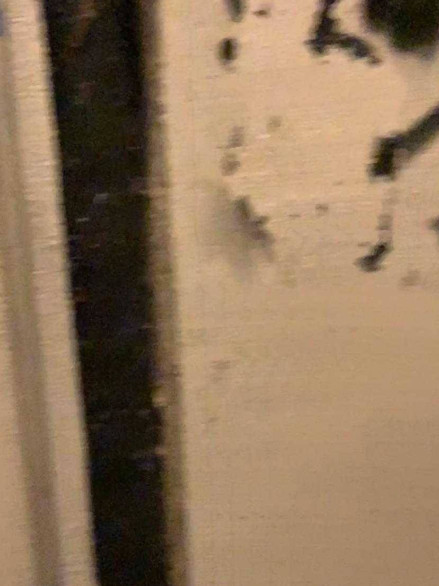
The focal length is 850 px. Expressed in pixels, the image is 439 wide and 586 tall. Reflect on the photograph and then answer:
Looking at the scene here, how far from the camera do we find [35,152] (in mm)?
902

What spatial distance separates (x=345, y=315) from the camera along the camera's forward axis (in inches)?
44.0

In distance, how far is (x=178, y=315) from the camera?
3.33 ft

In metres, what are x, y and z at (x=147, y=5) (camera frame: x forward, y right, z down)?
(0.93, -0.08, -0.31)

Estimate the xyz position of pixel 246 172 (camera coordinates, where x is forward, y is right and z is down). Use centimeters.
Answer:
(100, 3, -14)

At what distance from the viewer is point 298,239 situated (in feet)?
3.47

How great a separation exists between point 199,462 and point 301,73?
49 centimetres

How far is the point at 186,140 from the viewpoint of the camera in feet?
3.18

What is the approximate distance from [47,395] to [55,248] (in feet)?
0.55

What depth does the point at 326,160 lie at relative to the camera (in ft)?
3.47

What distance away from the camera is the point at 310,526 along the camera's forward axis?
1.17m

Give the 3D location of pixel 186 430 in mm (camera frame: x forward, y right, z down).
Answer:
(1059, -41, 174)

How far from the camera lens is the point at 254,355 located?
1.07 metres

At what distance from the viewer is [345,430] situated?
117 cm
